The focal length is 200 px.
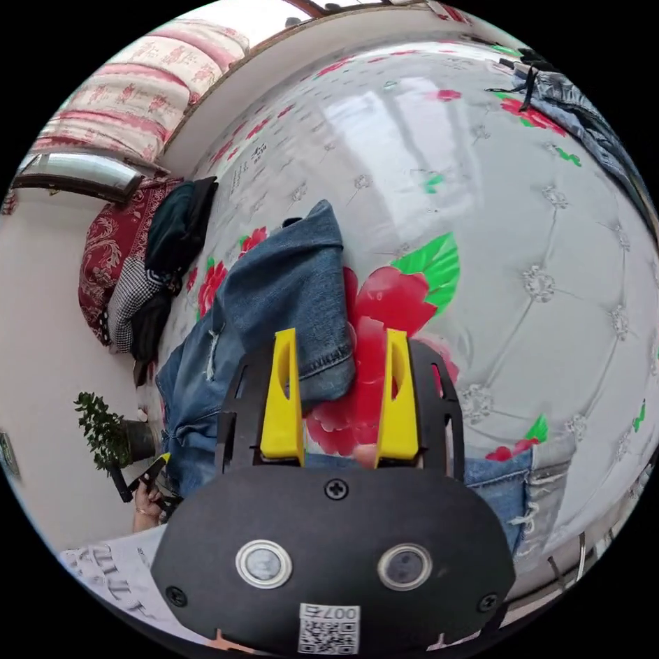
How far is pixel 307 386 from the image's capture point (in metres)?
0.250

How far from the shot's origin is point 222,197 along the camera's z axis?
0.701m

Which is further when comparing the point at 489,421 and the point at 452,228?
the point at 452,228

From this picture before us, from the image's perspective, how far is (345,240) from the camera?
0.300m

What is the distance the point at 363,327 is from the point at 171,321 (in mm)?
1003

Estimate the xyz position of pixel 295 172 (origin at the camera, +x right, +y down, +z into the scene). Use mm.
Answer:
(-88, -415, 420)

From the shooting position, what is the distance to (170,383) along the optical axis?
609 millimetres

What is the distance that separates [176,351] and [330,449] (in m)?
0.678

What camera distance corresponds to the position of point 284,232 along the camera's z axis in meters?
0.258

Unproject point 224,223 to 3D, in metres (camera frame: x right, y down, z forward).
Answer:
(-0.382, -0.389, 0.603)

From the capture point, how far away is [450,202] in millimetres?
215

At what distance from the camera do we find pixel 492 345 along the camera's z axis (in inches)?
6.85

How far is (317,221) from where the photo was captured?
0.841 ft

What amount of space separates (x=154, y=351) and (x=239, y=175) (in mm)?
1089

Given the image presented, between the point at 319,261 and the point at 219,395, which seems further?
the point at 219,395

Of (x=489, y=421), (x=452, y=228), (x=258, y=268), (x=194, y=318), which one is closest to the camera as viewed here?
(x=489, y=421)

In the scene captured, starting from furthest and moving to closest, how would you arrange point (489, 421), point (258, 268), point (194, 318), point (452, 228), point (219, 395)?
1. point (194, 318)
2. point (219, 395)
3. point (258, 268)
4. point (452, 228)
5. point (489, 421)

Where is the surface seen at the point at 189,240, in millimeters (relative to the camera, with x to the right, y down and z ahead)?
(-580, -378, 650)

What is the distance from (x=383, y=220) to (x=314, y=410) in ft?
1.022

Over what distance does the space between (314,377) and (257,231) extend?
1.355 feet

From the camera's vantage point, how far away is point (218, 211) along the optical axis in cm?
68.1

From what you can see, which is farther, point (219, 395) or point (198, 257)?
point (198, 257)

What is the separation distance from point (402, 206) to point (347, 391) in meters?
0.286
